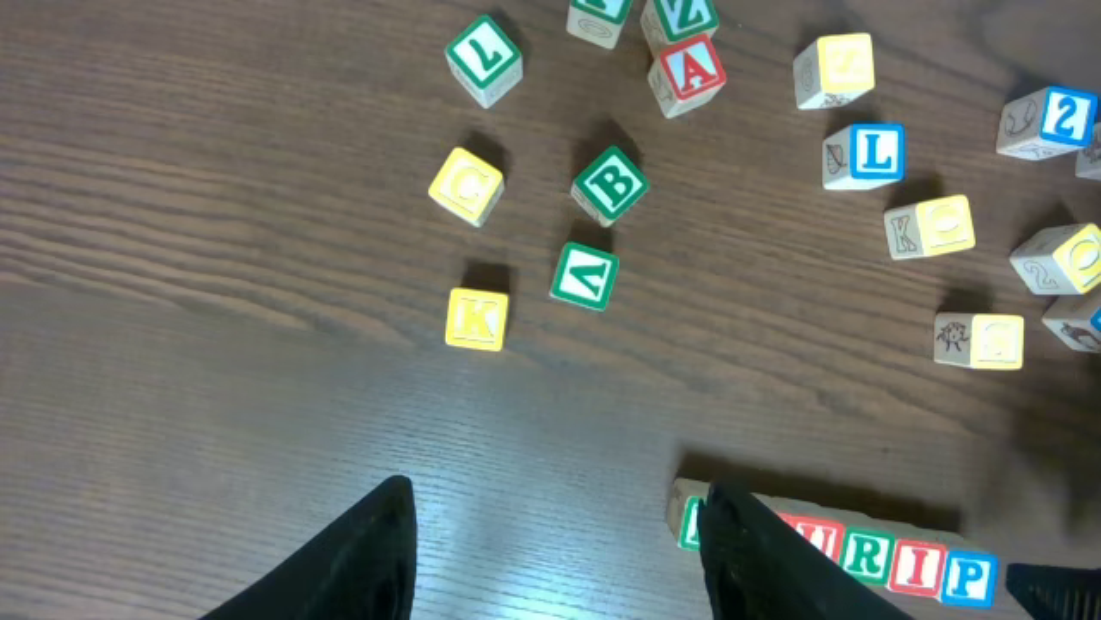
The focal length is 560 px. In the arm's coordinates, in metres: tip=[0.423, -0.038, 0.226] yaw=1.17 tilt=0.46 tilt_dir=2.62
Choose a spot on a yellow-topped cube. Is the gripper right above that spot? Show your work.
Yellow-topped cube: pixel (468, 186)
Going straight down, the gripper lands at: (528, 370)
Error right in the picture ≈ -0.032 m
Error up in the picture ≈ 0.099 m
Picture right, in the arm's axes = (cos(yaw), sin(yaw)) = (cos(1.17), sin(1.17)) = (0.390, 0.921)
Picture up, in the arm's axes = (-sin(yaw), cos(yaw)) = (-0.921, 0.390)
Move = error right · picture right + error up · picture up = -0.032 · (0.390, 0.921) + 0.099 · (-0.921, 0.390) = (-0.104, 0.009) m
New position = tip + move = (0.423, -0.038) + (-0.104, 0.009) = (0.319, -0.029) m
Distance to move = √((-0.104)² + 0.009²) = 0.104 m
Lined up (within 0.02 m)? 0.104 ≥ 0.02, so no
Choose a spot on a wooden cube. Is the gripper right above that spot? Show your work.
Wooden cube: pixel (835, 62)
Going straight down, the gripper lands at: (528, 370)
Error right in the picture ≈ 0.164 m
Error up in the picture ≈ 0.169 m
Picture right, in the arm's axes = (cos(yaw), sin(yaw)) = (cos(1.17), sin(1.17)) = (0.390, 0.921)
Picture up, in the arm's axes = (-sin(yaw), cos(yaw)) = (-0.921, 0.390)
Move = error right · picture right + error up · picture up = 0.164 · (0.390, 0.921) + 0.169 · (-0.921, 0.390) = (-0.092, 0.217) m
New position = tip + move = (0.423, -0.038) + (-0.092, 0.217) = (0.331, 0.179) m
Distance to move = √((-0.092)² + 0.217²) = 0.236 m
Lined up (within 0.02 m)? 0.236 ≥ 0.02, so no
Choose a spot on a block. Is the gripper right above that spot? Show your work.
Block: pixel (1045, 130)
Going straight down, the gripper lands at: (528, 370)
Error right in the picture ≈ 0.283 m
Error up in the picture ≈ 0.136 m
Picture right, in the arm's axes = (cos(yaw), sin(yaw)) = (cos(1.17), sin(1.17)) = (0.390, 0.921)
Picture up, in the arm's axes = (-sin(yaw), cos(yaw)) = (-0.921, 0.390)
Move = error right · picture right + error up · picture up = 0.283 · (0.390, 0.921) + 0.136 · (-0.921, 0.390) = (-0.015, 0.314) m
New position = tip + move = (0.423, -0.038) + (-0.015, 0.314) = (0.408, 0.276) m
Distance to move = √((-0.015)² + 0.314²) = 0.314 m
Lined up (within 0.02 m)? 0.314 ≥ 0.02, so no
